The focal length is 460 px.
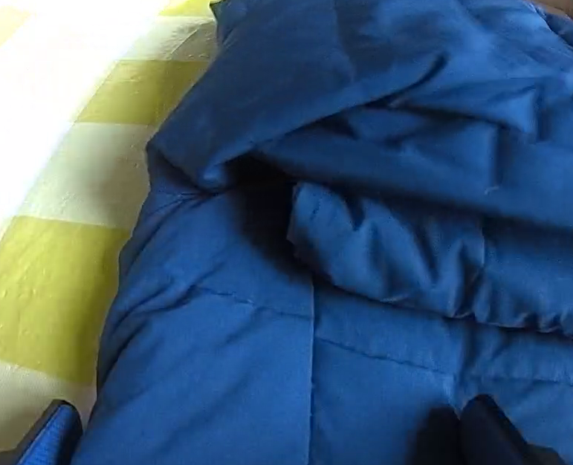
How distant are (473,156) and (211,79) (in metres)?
0.085

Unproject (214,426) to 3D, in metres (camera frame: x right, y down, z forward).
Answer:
(-0.016, 0.042, 0.094)

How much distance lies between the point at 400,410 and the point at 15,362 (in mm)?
114

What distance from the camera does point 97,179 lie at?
0.170m

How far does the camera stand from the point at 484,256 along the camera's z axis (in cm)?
10.6

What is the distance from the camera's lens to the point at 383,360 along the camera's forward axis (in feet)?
0.363

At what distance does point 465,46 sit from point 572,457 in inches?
4.74

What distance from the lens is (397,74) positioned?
0.362ft

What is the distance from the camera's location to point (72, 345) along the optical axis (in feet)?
0.413

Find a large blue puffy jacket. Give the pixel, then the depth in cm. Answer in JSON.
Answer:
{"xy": [421, 307], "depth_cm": 11.3}

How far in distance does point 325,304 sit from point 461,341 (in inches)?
1.52

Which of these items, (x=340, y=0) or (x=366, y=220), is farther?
(x=340, y=0)

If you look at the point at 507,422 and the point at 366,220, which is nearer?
the point at 507,422

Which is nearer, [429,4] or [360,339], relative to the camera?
[360,339]

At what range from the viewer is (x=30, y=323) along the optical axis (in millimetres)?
130

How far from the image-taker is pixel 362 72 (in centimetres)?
11.3

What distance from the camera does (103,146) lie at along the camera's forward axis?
0.181 meters

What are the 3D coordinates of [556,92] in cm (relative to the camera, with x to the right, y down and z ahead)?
(8.0, -4.3, 11.5)
